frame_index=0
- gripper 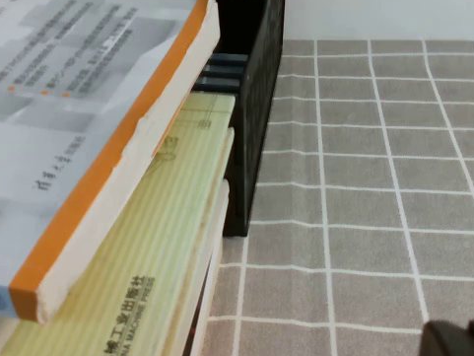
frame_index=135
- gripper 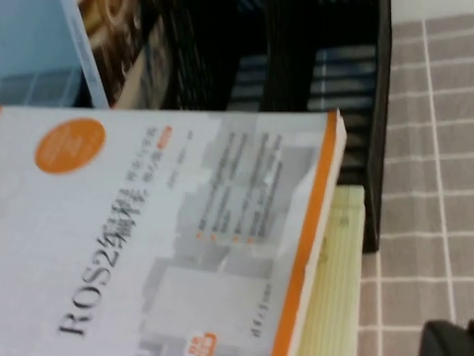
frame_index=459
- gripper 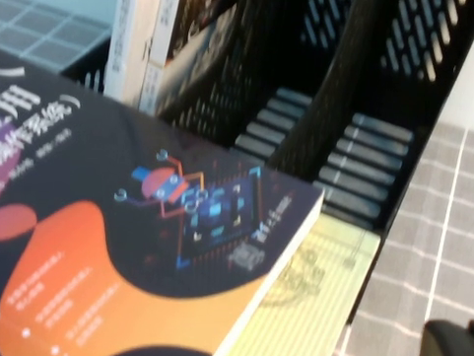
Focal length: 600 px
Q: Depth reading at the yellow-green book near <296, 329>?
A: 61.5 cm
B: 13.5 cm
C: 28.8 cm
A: C
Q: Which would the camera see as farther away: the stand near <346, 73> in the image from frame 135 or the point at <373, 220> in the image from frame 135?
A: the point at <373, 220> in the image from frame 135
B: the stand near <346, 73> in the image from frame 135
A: B
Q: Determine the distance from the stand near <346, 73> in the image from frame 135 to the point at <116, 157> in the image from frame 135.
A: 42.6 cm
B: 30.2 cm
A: B
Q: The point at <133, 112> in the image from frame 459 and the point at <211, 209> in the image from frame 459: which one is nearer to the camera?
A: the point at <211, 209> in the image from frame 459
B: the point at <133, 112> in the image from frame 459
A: A
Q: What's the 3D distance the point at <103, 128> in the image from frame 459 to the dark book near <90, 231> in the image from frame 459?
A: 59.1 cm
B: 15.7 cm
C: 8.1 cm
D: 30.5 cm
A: C
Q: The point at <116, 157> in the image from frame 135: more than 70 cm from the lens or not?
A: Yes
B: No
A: B
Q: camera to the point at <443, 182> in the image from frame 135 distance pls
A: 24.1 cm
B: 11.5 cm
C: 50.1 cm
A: C
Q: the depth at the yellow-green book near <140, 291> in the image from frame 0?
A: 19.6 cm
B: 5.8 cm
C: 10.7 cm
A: A
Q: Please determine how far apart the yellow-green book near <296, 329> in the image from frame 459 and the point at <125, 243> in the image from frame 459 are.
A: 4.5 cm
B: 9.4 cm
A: B
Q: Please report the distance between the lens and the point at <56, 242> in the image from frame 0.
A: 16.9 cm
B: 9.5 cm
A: A
